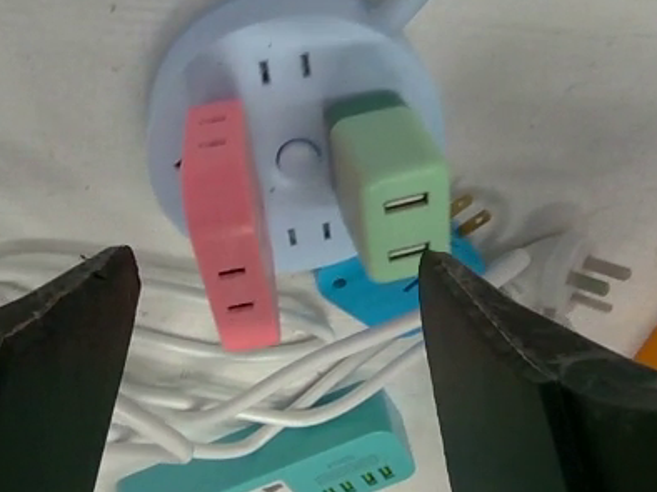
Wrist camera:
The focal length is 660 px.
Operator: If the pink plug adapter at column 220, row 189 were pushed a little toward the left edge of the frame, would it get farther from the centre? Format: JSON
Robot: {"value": "yes"}
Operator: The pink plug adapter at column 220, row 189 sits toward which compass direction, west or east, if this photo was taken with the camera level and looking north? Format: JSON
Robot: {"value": "west"}
